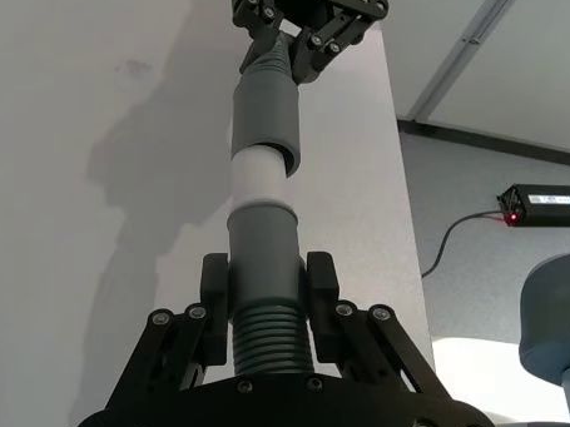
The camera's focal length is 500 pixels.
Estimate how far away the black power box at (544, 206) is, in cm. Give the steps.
True size: about 15.7 cm
Opposite edges: (544, 185), (544, 226)
Apparent size = 226 - 185 = 41 px
Distance = focal length * true size / apparent size = 500 * 15.7 / 41 = 191.5 cm
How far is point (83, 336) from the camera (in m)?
0.260
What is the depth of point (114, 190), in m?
0.320
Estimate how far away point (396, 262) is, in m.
0.353
